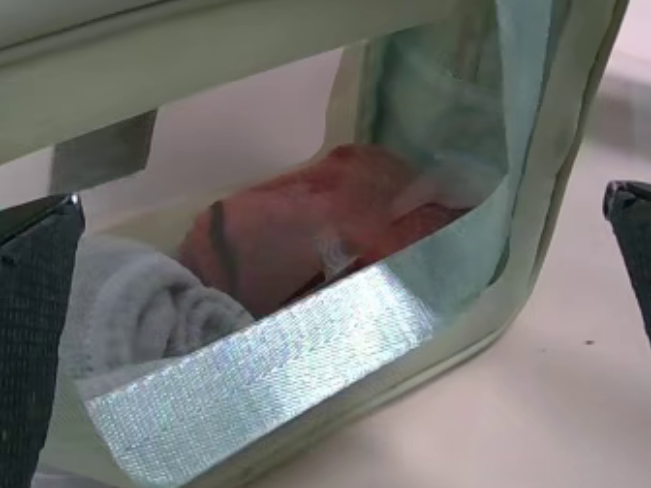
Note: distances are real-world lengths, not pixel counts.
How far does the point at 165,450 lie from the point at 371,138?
0.13 metres

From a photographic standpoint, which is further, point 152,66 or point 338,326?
point 338,326

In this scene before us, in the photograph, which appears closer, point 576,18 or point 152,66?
point 152,66

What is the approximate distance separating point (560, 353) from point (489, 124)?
0.09 metres

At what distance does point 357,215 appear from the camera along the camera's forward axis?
0.812ft

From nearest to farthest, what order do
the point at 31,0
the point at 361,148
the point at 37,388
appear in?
the point at 37,388 < the point at 31,0 < the point at 361,148

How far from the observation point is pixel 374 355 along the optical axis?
20.4 cm

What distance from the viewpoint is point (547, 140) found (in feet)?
0.74

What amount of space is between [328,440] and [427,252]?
0.06 m

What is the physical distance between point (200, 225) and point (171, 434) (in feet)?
0.32

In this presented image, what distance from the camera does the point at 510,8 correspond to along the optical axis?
7.16 inches

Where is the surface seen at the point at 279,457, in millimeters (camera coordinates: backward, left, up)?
(-224, 13, -61)

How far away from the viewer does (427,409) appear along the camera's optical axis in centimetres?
24.4

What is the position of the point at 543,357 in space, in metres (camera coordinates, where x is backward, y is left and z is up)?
(-0.264, -0.073, -0.037)

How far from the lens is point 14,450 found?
0.08m

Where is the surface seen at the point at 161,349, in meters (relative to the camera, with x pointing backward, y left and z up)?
(-0.193, 0.041, -0.026)

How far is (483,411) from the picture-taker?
24.5cm

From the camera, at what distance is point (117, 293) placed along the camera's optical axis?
0.639 feet

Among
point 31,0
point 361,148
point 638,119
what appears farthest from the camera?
point 638,119

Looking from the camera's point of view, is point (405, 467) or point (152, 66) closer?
point (152, 66)

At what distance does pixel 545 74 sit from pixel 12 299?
171 millimetres

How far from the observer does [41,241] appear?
8.8 cm

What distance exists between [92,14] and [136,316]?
3.67 inches
